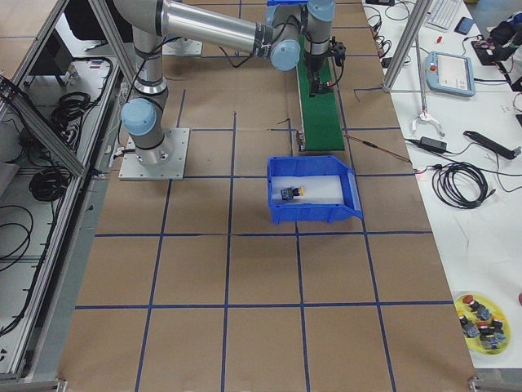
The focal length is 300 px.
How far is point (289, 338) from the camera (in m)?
0.896
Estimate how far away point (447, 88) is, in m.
1.476
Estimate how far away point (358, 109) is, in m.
1.350
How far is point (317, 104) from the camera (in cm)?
126.9
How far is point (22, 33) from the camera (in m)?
1.590
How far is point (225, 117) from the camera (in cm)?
133.2
